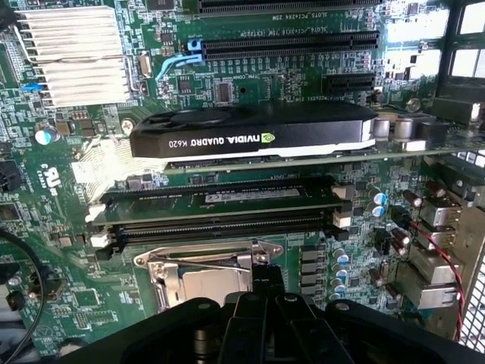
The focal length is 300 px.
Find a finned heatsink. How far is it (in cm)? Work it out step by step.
Pixel: (72, 53)
Edge pixels: (33, 63), (121, 47)
Size in pixels = sqrt((121 - 33)**2 + (63 - 47)**2) = 89 px
Actual size ~ 4.5 cm
Distance from the camera = focal length * actual size / size in pixels = 300 * 4.5 / 89 = 15.2 cm
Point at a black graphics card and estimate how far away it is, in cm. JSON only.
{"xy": [250, 133], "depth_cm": 10.3}
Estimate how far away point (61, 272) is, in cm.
20.6
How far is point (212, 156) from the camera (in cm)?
10.5
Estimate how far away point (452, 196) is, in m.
0.192
